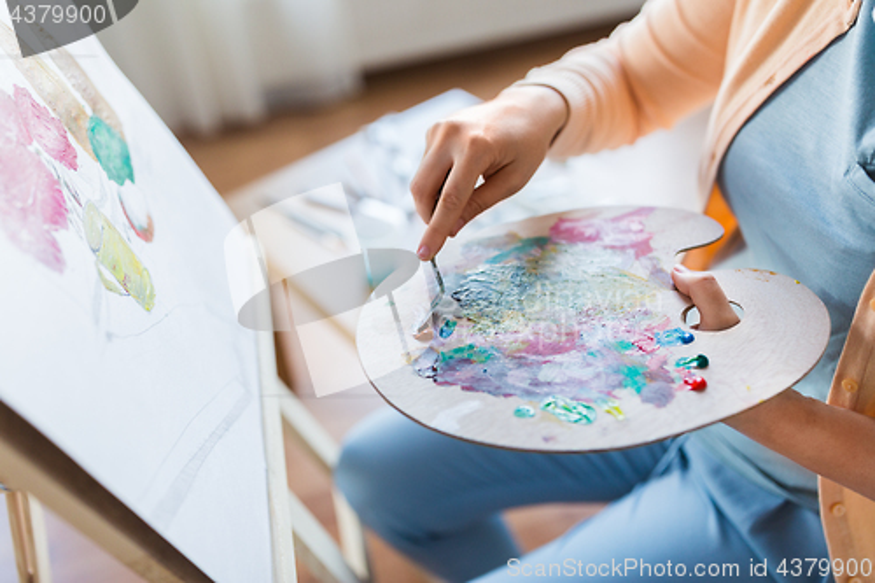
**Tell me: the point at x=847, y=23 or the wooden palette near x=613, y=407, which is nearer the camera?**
Pretty sure it's the wooden palette near x=613, y=407.

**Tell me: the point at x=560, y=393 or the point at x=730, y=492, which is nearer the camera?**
Pretty sure it's the point at x=560, y=393.

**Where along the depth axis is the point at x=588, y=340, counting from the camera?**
The depth is 648 millimeters.

